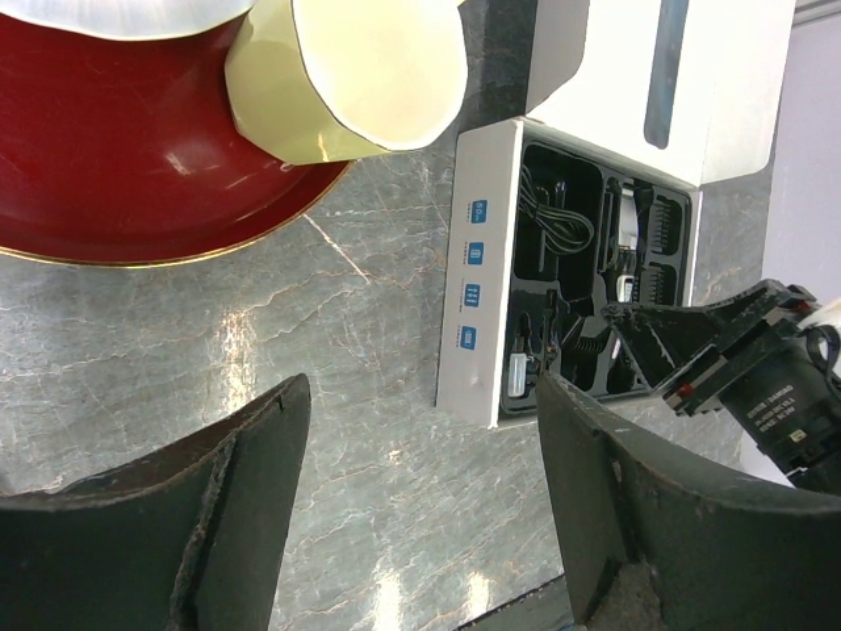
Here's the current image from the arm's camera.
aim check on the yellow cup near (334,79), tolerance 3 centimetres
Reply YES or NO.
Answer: NO
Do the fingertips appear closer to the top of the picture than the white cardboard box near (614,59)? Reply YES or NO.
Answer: NO.
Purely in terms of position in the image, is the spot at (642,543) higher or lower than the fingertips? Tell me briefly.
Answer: The spot at (642,543) is lower in the image.
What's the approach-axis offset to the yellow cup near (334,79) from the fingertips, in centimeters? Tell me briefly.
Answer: Looks like 10.7 centimetres.
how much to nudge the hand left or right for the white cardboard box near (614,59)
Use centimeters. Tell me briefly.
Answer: That's 14.2 centimetres right.
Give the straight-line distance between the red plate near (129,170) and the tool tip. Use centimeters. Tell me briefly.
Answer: Distance is 19.5 centimetres.
